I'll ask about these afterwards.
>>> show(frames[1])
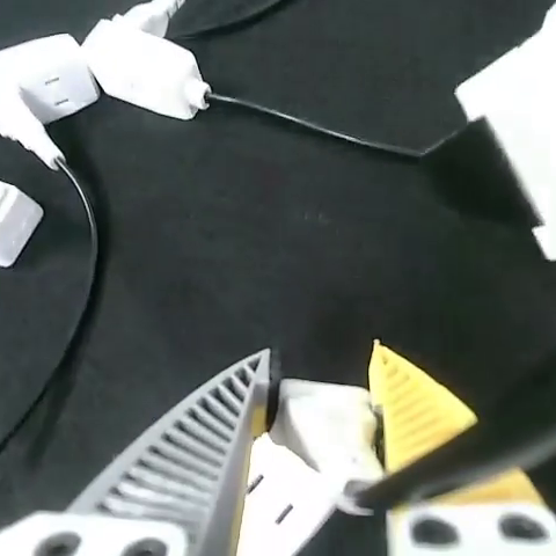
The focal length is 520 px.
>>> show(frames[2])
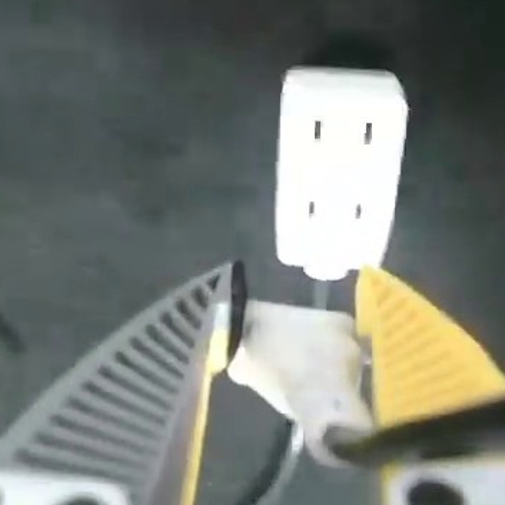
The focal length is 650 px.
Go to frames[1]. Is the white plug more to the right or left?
left
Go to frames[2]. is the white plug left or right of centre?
right
